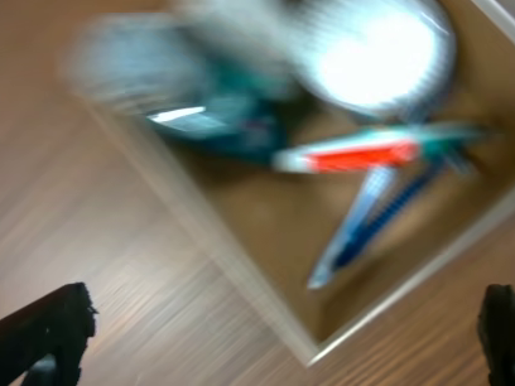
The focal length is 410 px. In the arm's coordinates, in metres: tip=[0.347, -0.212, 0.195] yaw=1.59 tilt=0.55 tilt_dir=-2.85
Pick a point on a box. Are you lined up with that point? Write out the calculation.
Box: at (263, 216)
Where the gripper would land: (330, 227)
Offset right in the image ≈ -0.049 m
Offset up in the image ≈ 0.007 m
Image right, in the arm's axes = (cos(yaw), sin(yaw)) = (cos(1.59), sin(1.59)) = (-0.019, 1.000)
Image up, in the arm's axes = (-sin(yaw), cos(yaw)) = (-1.000, -0.019)
Move = offset right × image right + offset up × image up = -0.049 × (-0.019, 1.000) + 0.007 × (-1.000, -0.019) = (-0.006, -0.049) m
Goal = tip + move = (0.347, -0.212) + (-0.006, -0.049) = (0.341, -0.261) m
Length of the move = √((-0.006)² + (-0.049)²) = 0.049 m
Lined up (within 0.02 m)? 0.049 ≥ 0.02, so no
